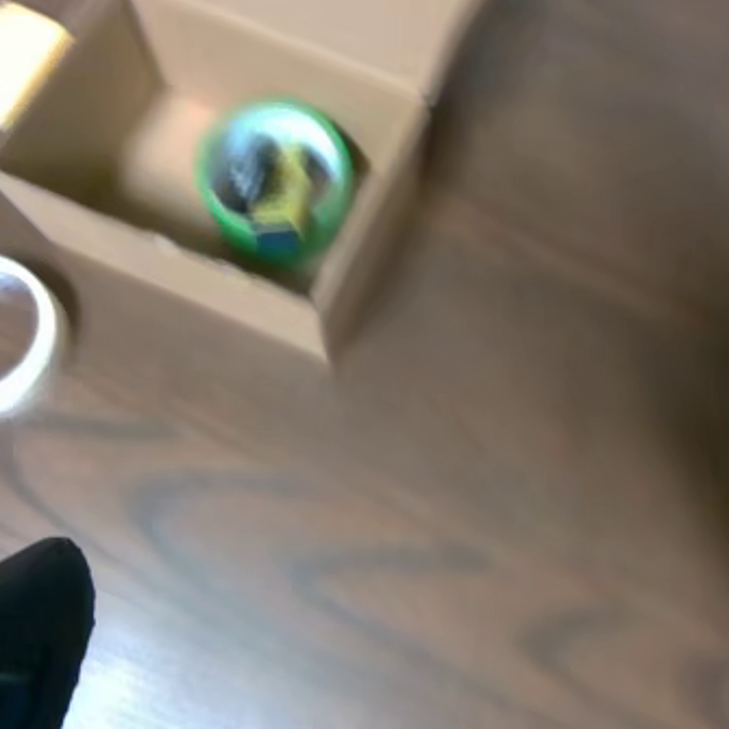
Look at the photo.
If the box seen at (216, 29) were pushed sideways toward the image's middle, would it go left or right?
Right.
Suppose the image is mirrored so that its top and bottom trade places. Is the box seen at (216, 29) then on the right or left side?
Left.
